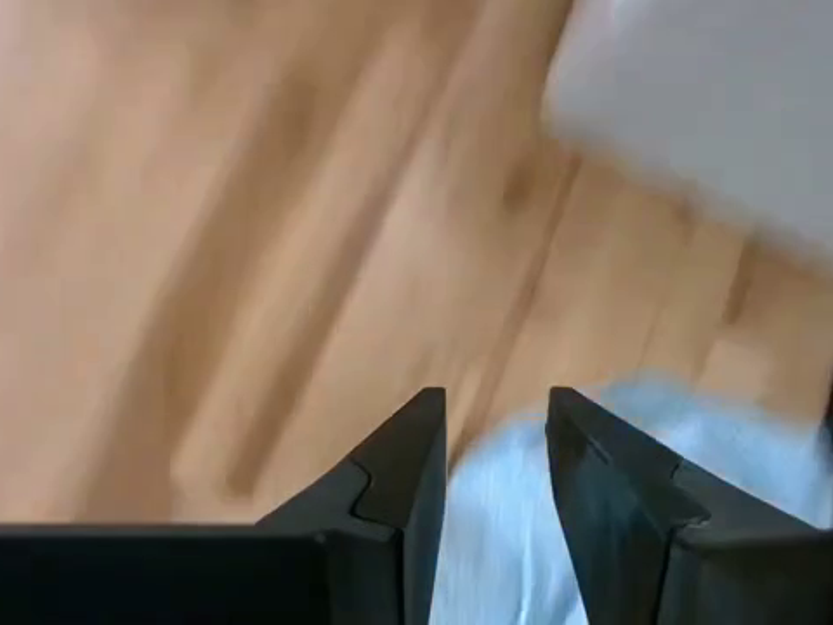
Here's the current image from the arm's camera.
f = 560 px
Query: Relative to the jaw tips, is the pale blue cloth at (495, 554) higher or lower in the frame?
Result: The pale blue cloth at (495, 554) is lower in the frame.
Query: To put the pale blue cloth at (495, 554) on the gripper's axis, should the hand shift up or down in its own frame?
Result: Go down.
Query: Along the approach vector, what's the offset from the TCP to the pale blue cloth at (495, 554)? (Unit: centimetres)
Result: Still 15 centimetres.
